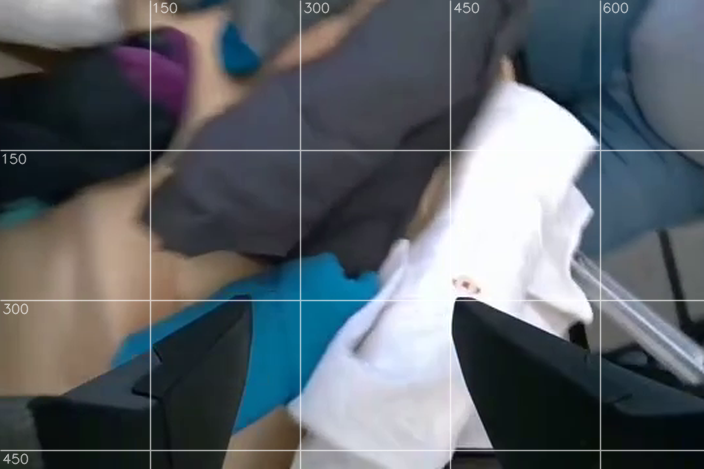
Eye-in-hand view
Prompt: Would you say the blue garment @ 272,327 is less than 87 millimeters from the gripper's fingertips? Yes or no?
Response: no

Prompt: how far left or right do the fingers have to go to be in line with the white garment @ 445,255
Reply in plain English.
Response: It's 70 millimeters right.

